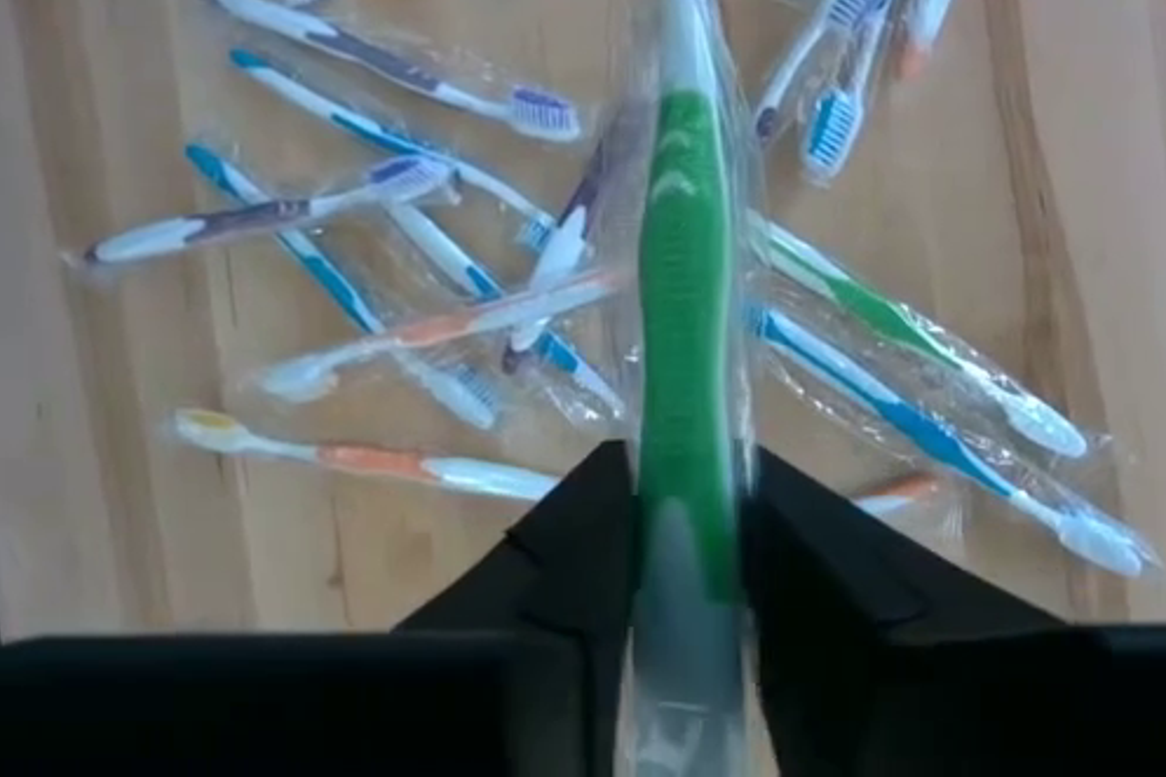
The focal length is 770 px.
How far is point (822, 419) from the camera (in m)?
0.30
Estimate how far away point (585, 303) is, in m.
0.31
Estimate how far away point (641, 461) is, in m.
0.09
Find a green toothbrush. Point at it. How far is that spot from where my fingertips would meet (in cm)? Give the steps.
Where the fingertips would meet: at (693, 478), depth ≈ 10.9 cm
Green toothbrush: at (794, 257), depth ≈ 29.7 cm
Ahead = object depth - fingertip depth = 29.7 - 10.9 = 18.8 cm
Right of the fingertips ≈ 5.7 cm
Down from the fingertips ≈ -5.4 cm
Total distance = √(ahead² + right² + down²) = √(18.8² + 5.7² + (-5.4)²) = 20.4 cm
